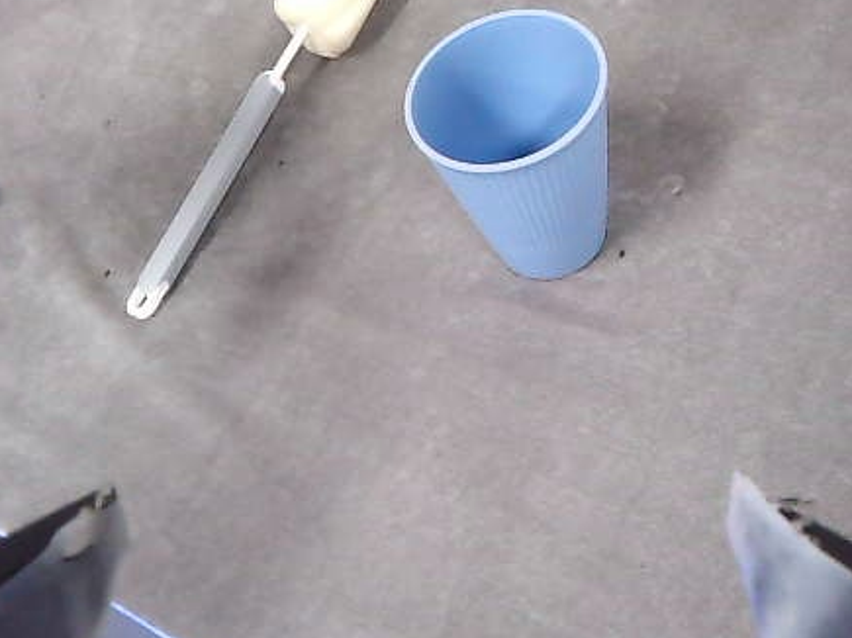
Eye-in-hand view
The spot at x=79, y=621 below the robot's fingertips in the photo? yes
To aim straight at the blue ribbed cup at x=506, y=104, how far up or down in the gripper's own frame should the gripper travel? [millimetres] up: 27 millimeters
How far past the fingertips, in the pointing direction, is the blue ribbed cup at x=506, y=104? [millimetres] 302 millimeters
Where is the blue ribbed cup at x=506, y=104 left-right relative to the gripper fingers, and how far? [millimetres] right: 33 millimeters
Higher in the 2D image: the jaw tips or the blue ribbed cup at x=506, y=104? the blue ribbed cup at x=506, y=104
